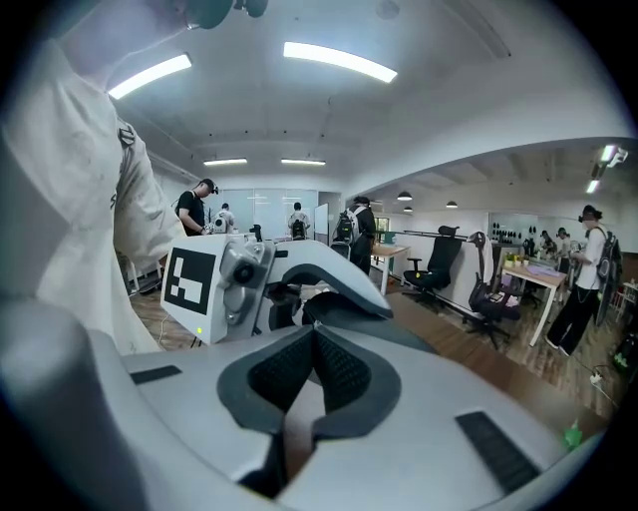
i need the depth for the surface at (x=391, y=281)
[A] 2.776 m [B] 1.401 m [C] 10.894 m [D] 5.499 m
A
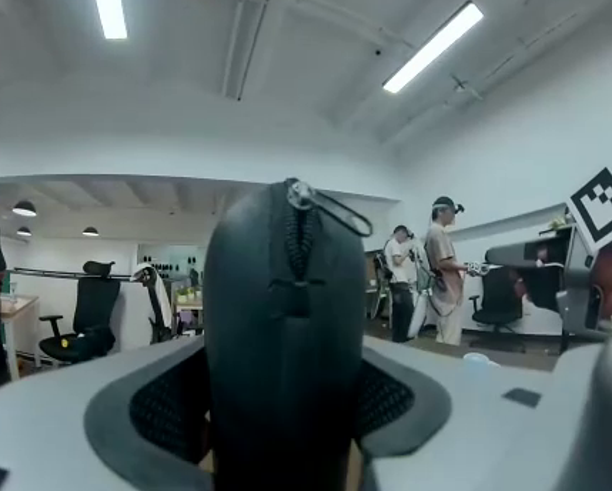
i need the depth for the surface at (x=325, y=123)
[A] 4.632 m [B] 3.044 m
B
